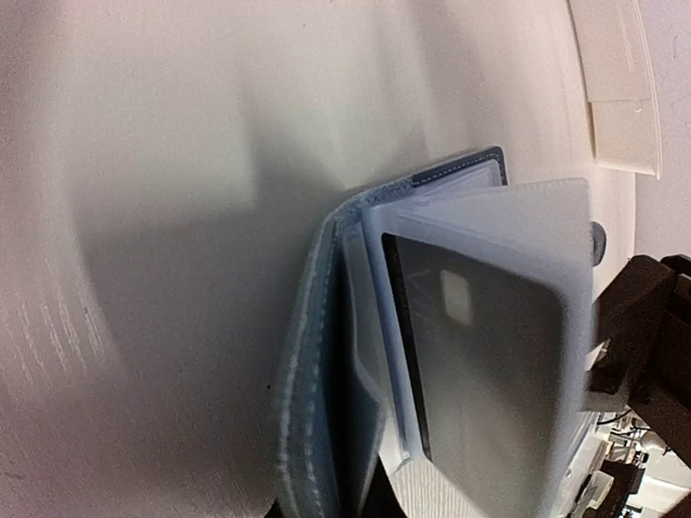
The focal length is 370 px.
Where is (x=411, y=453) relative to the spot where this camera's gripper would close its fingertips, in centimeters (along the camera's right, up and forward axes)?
(2.9, -2.1, 2.7)

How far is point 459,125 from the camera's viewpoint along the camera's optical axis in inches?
5.01

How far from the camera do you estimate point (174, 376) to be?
7.2 cm

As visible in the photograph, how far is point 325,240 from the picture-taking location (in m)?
0.090

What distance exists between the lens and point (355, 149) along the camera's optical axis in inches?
3.86

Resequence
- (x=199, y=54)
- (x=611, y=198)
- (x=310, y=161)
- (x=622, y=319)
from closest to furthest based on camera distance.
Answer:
(x=199, y=54) < (x=310, y=161) < (x=622, y=319) < (x=611, y=198)

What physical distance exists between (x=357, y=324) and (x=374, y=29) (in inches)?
3.42

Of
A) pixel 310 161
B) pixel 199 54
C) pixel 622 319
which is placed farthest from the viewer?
pixel 622 319

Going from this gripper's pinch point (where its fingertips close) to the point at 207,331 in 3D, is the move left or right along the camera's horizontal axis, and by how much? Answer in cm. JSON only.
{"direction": "left", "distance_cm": 2.8}

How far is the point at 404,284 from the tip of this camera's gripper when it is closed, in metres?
0.048

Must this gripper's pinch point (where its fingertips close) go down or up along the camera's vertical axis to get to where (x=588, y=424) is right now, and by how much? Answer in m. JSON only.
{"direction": "down", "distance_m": 0.164}

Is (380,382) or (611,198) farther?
(611,198)

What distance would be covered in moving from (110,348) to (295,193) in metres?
0.055

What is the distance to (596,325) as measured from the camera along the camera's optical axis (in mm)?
111

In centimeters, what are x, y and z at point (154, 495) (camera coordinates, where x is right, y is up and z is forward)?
(-4.4, -6.0, 6.9)

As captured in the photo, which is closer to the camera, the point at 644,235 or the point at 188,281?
the point at 188,281

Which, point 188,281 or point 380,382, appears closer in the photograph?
point 188,281

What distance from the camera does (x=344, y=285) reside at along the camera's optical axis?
0.296ft

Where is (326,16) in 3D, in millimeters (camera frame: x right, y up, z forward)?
(-2, 65, 87)

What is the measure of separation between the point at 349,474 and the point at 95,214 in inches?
2.96

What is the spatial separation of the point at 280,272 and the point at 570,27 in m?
0.329

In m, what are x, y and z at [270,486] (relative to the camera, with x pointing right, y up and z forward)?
(-0.019, -0.067, 0.090)

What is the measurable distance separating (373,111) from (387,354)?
70 mm

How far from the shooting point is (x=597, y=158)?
0.267 metres

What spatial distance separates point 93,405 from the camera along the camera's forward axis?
0.200 feet

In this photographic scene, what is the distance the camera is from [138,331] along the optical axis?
0.220 ft

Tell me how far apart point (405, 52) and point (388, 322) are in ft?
0.280
